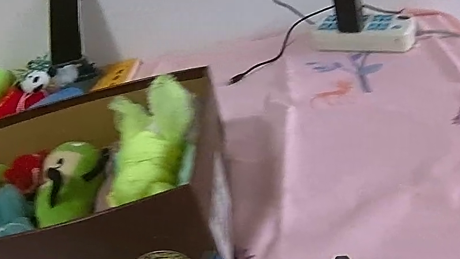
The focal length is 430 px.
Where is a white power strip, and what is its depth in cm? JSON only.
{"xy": [385, 32], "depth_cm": 63.7}
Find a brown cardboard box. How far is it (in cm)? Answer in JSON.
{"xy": [103, 251], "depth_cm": 28.2}
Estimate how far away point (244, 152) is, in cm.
49.2
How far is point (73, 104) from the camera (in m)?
0.440
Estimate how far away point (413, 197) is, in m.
0.387
